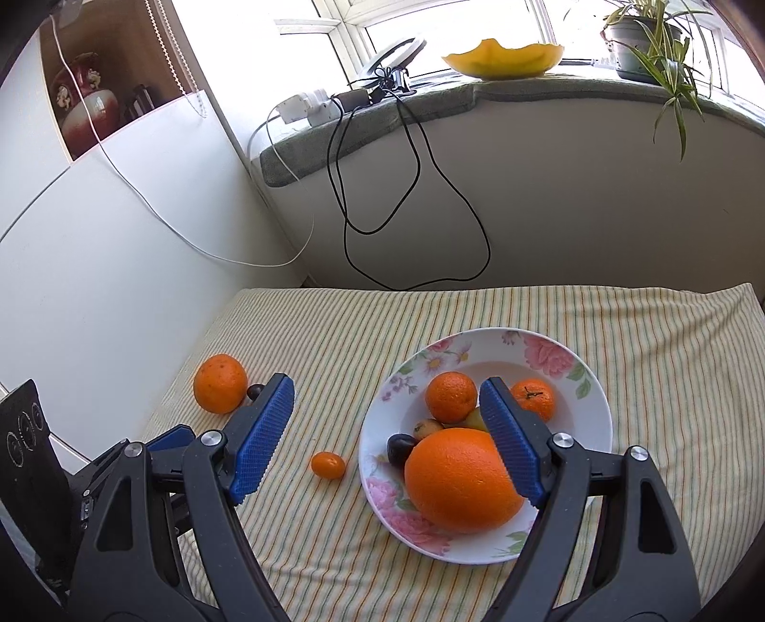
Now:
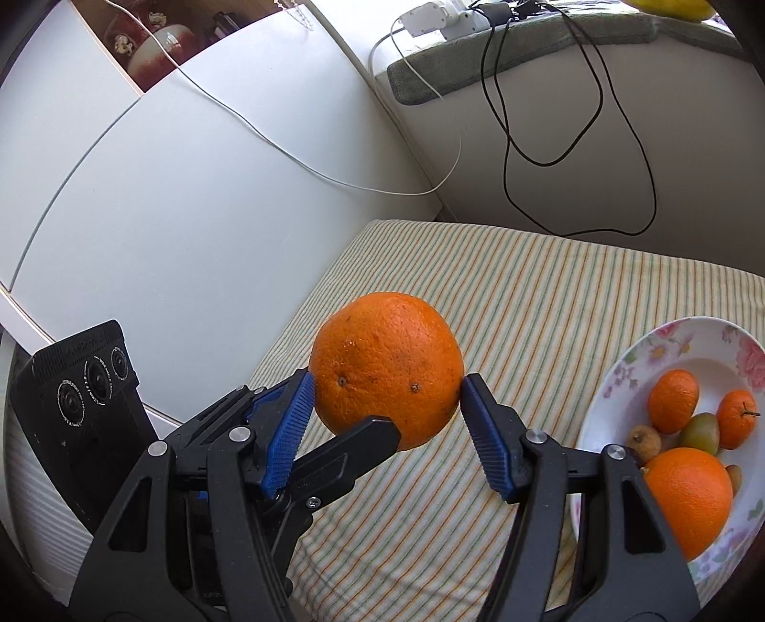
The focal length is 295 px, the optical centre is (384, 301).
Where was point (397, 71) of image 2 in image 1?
[266, 157]
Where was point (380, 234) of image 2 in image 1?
[245, 301]
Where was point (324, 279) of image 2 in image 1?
[202, 339]
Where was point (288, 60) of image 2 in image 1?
[182, 145]
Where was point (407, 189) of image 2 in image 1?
[271, 262]
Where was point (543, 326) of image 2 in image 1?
[352, 359]
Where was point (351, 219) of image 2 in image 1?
[224, 288]
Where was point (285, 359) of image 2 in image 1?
[172, 405]
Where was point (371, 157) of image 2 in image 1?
[242, 234]
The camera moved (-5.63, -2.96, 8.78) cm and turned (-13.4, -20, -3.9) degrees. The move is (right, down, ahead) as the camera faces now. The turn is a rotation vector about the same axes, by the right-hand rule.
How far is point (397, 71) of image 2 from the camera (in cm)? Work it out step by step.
Same point in image 1: (266, 157)
Lens distortion: too large to triangulate
Estimated depth ≈ 36.4 cm
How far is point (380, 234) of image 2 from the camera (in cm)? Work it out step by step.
Same point in image 1: (245, 301)
Lens distortion: too large to triangulate
Estimated depth ≈ 41.6 cm
